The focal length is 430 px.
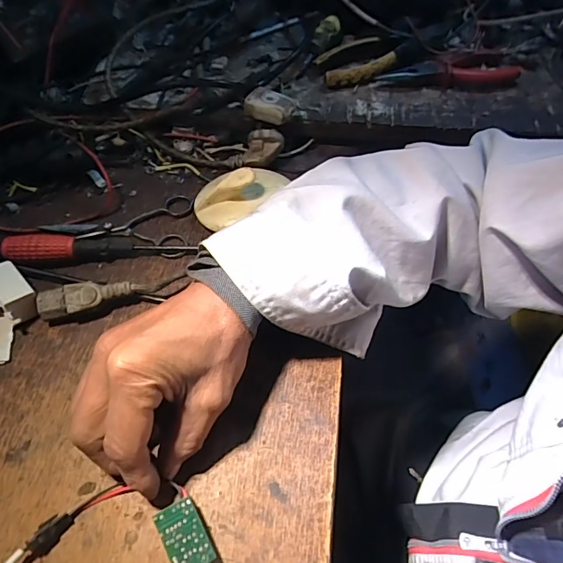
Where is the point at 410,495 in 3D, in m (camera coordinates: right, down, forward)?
(0.147, 0.244, 0.490)

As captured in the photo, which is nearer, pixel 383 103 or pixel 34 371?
pixel 34 371

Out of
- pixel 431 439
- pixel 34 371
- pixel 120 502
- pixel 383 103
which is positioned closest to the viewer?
pixel 120 502

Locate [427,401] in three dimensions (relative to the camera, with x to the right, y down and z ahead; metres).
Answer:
(0.198, 0.162, 0.580)

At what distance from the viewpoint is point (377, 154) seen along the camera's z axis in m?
0.352

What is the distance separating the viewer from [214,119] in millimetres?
436

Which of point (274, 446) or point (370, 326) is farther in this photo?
point (370, 326)

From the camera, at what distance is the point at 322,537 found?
0.257 meters

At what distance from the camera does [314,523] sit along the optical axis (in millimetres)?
261

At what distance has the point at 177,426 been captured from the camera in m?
0.250

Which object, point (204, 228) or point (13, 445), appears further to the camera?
point (204, 228)

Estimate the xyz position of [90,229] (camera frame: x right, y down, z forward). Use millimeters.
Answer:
(-166, -45, 374)

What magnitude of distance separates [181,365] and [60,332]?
0.144 m

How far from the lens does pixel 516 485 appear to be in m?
0.295

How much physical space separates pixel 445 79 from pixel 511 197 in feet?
0.659

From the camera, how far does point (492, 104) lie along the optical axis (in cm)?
43.8

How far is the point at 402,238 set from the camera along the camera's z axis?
0.310 metres

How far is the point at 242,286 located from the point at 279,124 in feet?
0.700

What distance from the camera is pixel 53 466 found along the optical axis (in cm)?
27.4

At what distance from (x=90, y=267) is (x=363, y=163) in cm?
24.2

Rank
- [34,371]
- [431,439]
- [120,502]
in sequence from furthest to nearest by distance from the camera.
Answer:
[431,439] > [34,371] > [120,502]

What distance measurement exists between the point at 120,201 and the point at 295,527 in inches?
12.13
